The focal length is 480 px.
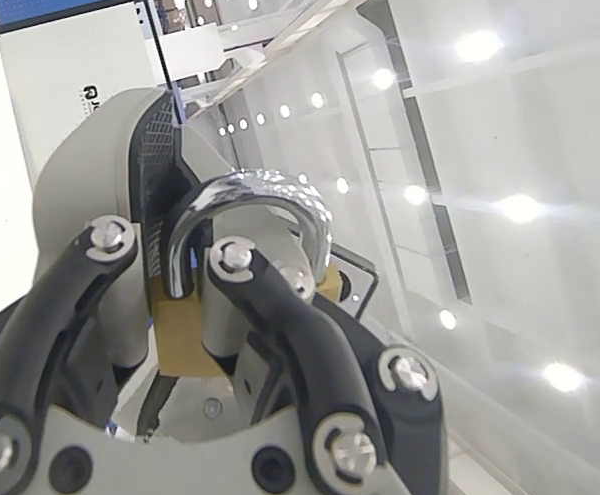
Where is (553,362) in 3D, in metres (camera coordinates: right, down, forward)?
(3.434, 1.523, 7.865)

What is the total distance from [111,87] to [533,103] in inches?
209.72

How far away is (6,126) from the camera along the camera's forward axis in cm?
55.5

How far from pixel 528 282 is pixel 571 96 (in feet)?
8.996

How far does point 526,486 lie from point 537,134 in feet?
19.108

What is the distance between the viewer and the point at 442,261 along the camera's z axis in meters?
8.724

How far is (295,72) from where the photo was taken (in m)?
8.821

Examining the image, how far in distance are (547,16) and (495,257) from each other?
3.504m

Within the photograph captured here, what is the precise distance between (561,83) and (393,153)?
2.719m

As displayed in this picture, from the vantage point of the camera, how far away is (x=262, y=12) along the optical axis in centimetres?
816.0

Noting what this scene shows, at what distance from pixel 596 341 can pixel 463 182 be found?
8.314 ft

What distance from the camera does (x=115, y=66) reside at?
2.957m

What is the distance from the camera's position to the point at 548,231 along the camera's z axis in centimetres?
702.1

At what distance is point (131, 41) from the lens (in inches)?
116.01

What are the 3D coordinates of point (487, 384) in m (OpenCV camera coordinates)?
(2.899, 2.104, 8.957)

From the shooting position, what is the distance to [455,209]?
8060mm

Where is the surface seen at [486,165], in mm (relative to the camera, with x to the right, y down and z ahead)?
(2574, -1167, 7283)

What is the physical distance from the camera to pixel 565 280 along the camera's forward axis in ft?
23.502
